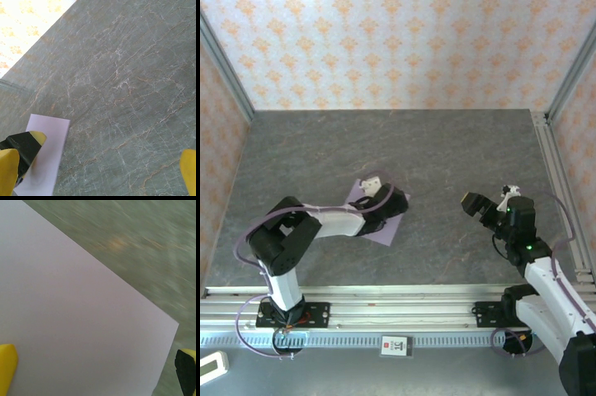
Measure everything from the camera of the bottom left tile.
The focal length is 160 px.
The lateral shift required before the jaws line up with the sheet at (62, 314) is two centimetres to the left.
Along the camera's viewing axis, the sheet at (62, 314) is eleven centimetres out.
